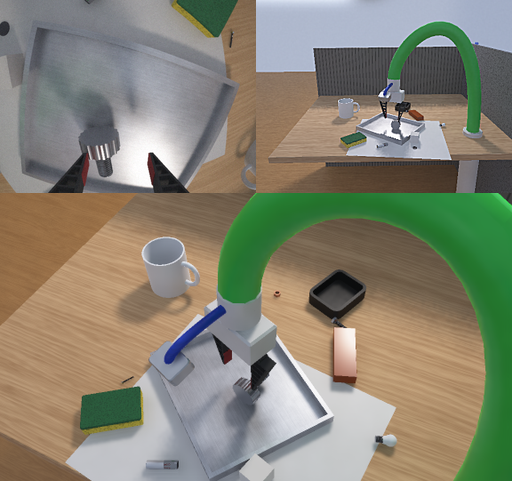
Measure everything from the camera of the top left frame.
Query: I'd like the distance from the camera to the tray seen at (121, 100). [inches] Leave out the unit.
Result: 8
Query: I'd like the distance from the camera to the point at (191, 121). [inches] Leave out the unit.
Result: 9
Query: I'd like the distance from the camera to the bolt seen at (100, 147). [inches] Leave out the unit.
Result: 6
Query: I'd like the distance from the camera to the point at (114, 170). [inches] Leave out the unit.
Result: 9
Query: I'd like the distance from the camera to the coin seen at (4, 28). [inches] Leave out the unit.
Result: 6
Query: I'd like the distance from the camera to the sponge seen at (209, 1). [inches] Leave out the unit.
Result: 6
